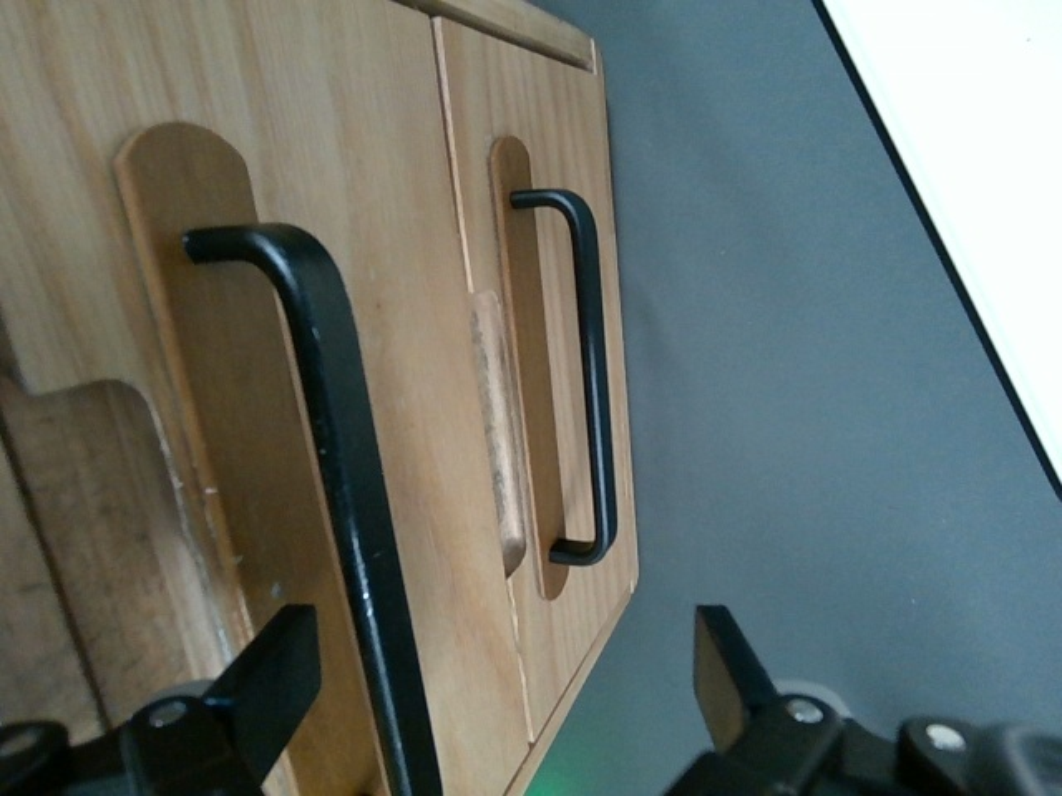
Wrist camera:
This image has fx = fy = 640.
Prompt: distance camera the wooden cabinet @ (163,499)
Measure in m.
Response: 0.139 metres.

